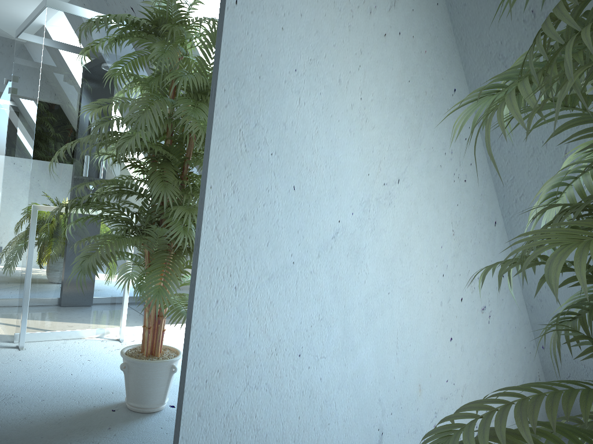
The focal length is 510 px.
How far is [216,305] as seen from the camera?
1.39 meters

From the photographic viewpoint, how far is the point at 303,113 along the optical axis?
1.52 m

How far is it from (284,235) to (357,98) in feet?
1.66

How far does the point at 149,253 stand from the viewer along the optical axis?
4.21ft

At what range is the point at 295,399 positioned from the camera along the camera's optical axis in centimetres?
160

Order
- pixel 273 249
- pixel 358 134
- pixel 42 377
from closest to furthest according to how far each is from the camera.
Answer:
1. pixel 42 377
2. pixel 273 249
3. pixel 358 134

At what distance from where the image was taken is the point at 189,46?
1.30m

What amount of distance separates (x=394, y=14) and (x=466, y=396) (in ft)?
5.13

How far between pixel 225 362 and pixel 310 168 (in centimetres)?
62

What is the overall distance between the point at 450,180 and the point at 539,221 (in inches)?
17.7

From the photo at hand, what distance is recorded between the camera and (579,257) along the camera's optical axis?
1.77 feet

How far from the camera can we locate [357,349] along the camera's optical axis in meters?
1.75

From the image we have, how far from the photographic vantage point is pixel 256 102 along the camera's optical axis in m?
1.41

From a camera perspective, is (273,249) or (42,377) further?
(273,249)

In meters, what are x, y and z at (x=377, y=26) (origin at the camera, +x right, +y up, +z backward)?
(0.26, 0.63, -1.67)

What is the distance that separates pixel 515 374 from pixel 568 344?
1.60 meters

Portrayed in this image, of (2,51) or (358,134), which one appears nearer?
(2,51)

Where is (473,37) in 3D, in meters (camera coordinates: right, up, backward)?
(0.64, 0.67, -1.86)

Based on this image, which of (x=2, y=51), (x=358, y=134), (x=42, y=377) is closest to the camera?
(x=2, y=51)

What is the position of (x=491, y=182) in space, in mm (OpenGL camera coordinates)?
(820, 164, -2155)

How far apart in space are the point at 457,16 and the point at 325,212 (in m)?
0.91

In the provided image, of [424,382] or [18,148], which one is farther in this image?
[424,382]

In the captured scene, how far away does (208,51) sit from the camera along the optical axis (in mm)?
1329
